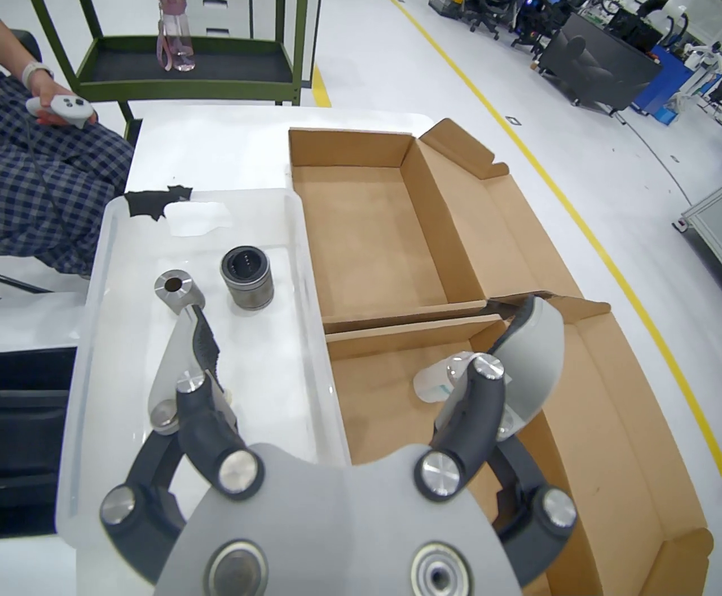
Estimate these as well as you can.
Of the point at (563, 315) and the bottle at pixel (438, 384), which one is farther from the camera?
point at (563, 315)
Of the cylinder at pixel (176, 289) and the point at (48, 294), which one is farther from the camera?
point at (48, 294)
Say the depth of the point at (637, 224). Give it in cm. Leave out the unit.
179.1
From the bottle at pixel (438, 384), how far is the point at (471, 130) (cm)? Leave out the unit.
213.2
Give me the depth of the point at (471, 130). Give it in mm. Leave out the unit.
1842
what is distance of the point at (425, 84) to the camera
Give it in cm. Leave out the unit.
206.2
